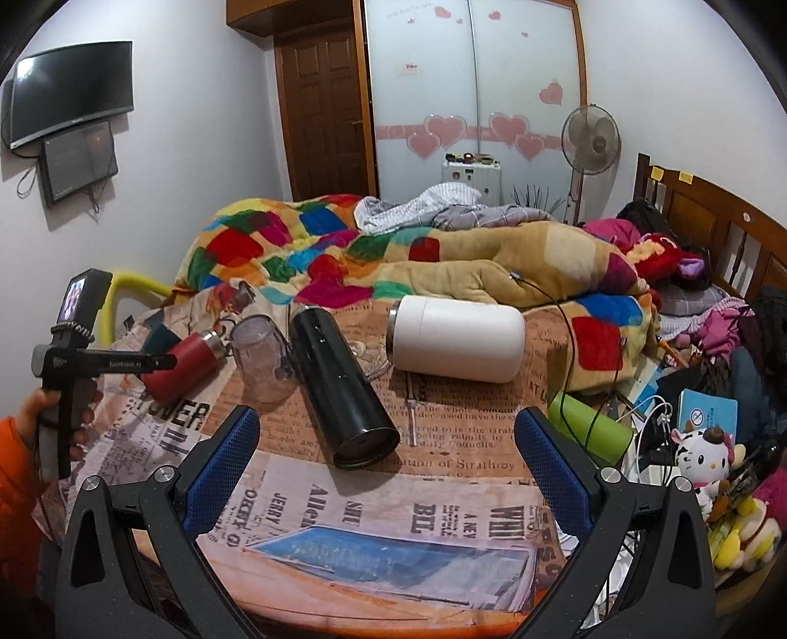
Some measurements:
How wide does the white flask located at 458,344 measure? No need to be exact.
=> 8 centimetres
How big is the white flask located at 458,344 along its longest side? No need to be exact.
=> 14 centimetres
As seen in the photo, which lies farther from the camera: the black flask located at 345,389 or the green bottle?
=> the green bottle
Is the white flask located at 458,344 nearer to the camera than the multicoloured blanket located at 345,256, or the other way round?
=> the white flask
